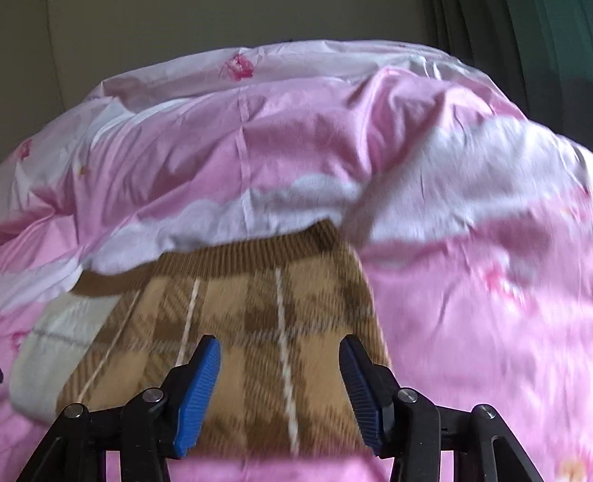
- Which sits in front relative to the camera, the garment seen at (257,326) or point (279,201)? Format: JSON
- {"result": "garment seen at (257,326)"}
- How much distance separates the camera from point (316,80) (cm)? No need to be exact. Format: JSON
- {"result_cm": 41}
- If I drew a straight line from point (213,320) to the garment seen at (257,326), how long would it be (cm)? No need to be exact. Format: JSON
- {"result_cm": 4}
